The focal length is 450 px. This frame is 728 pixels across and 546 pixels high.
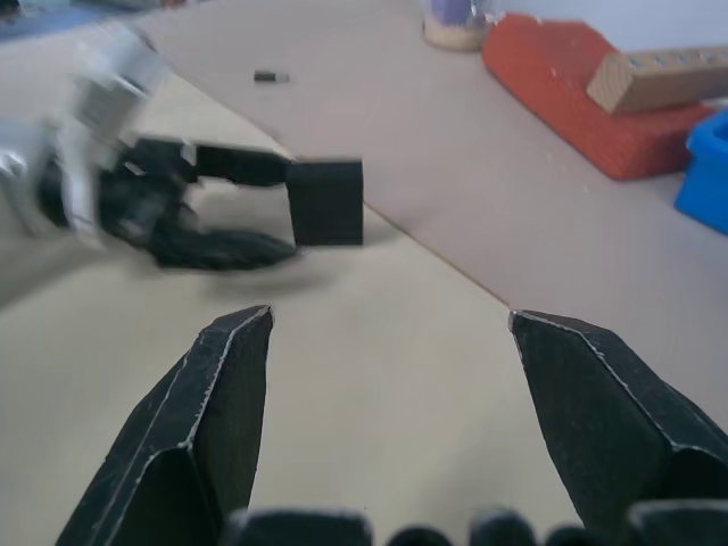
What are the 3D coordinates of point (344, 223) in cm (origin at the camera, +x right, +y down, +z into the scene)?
(-0.8, -2.8, 26.0)

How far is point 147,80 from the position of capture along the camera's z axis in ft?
0.640

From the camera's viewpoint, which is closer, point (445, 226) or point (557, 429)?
point (557, 429)

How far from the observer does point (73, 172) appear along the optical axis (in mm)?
202

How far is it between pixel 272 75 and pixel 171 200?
10.43 inches

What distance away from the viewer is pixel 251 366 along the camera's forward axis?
8.2cm

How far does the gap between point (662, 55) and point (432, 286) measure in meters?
0.307

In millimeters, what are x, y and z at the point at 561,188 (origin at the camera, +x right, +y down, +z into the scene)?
(164, -68, 362)

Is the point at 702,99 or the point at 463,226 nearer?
the point at 463,226

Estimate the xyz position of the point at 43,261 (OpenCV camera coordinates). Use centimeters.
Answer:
(-18.6, -0.7, 26.4)

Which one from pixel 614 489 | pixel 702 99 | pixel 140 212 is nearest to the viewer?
pixel 614 489

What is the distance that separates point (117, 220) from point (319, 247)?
10.8 cm

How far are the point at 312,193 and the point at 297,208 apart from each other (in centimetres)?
1.3

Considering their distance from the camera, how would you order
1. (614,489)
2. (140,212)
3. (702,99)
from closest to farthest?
(614,489) < (140,212) < (702,99)

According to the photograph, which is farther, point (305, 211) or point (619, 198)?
point (619, 198)

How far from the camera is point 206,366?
0.224ft

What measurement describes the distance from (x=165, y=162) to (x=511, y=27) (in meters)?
0.394

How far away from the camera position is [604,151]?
369 mm

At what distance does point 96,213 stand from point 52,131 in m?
0.046

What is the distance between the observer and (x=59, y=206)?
8.51 inches

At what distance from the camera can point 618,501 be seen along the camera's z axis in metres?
0.065

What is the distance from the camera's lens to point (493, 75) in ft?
1.617

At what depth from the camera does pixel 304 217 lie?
0.254 meters
